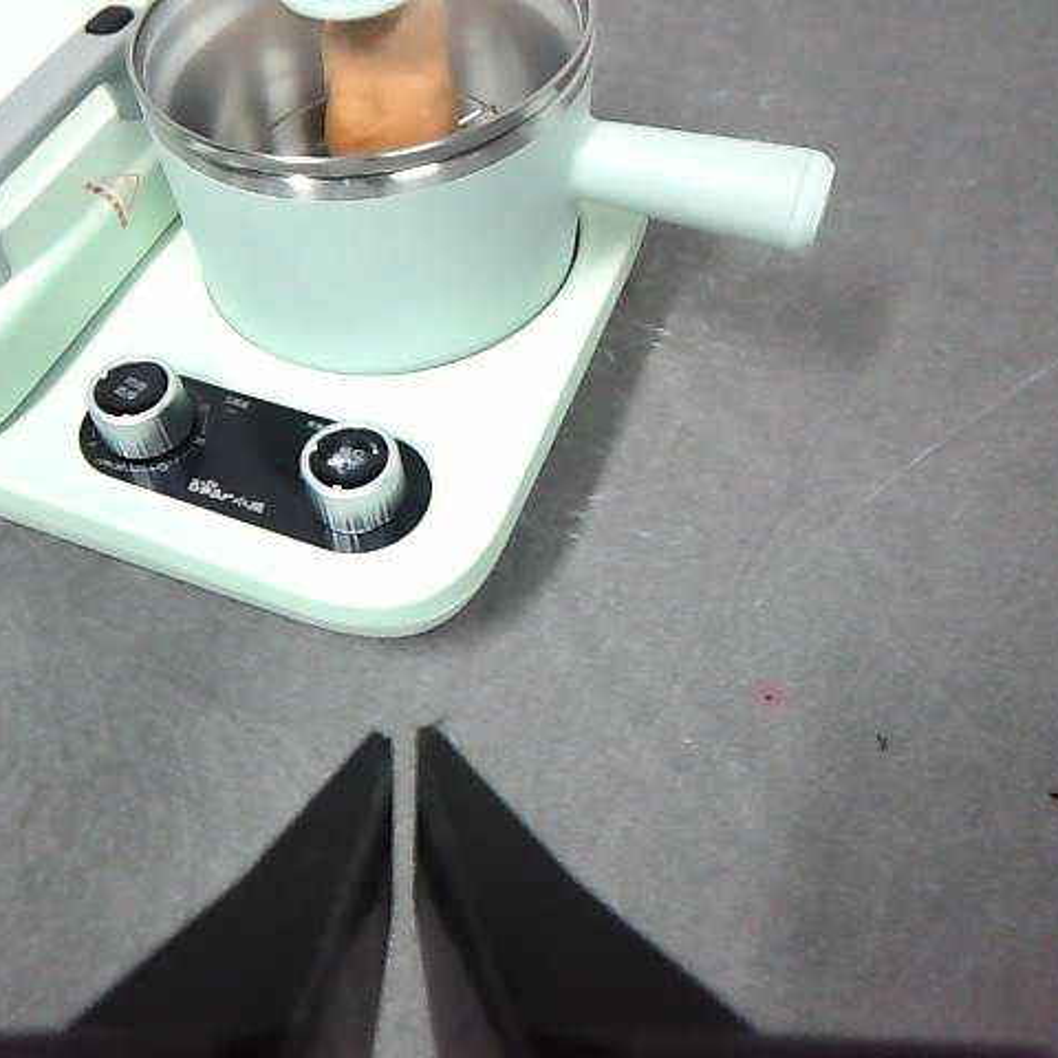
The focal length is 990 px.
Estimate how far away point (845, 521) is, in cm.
37.9
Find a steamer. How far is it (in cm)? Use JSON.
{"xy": [371, 243], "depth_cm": 32.0}
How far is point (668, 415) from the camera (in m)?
0.41
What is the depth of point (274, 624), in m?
0.38
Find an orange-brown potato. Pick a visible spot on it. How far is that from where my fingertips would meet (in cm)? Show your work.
Where the fingertips would meet: pixel (407, 764), depth ≈ 12.3 cm
Orange-brown potato: pixel (391, 89), depth ≈ 33.5 cm
Forward = object depth - fingertip depth = 33.5 - 12.3 = 21.2 cm
Right of the fingertips ≈ -0.4 cm
Down from the fingertips ≈ -17.7 cm
Distance = √(forward² + right² + down²) = √(21.2² + (-0.4)² + (-17.7)²) = 27.6 cm
